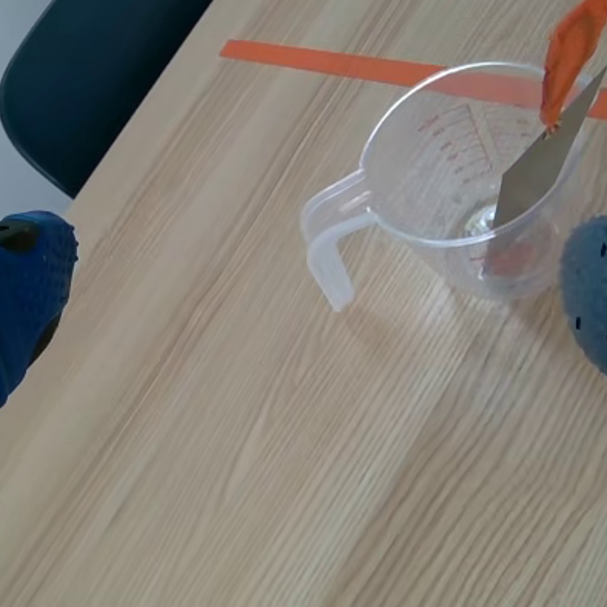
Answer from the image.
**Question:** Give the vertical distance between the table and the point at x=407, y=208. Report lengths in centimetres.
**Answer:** 4.0

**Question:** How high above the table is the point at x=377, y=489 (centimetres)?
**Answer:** 0.0

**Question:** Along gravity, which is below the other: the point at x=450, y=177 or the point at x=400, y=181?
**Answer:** point at x=450, y=177

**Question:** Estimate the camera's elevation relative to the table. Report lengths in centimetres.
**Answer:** 29.6

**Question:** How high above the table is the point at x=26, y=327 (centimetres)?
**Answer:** 23.8

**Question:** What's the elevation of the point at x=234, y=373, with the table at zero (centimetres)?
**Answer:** 0.0

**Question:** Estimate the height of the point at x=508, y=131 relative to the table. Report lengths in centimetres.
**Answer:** 5.1

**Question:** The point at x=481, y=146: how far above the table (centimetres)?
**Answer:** 4.0

